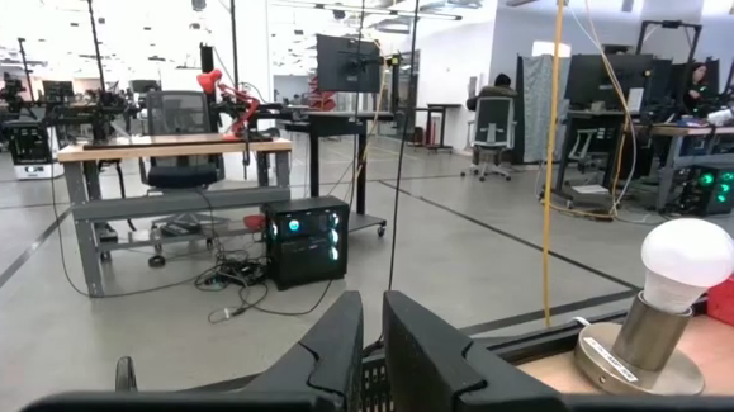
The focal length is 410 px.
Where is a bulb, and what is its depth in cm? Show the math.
Pixel: (687, 249)
Edges: (685, 220), (690, 303)
Size in pixels = √((690 - 685)² + (303 - 220)²) = 83 px
Physical size ≈ 6.8 cm
Distance = focal length · physical size / size in pixels = 410 · 6.8 / 83 = 33.6 cm
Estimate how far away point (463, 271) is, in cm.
268.4
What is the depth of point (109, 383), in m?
1.62
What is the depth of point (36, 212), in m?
3.76
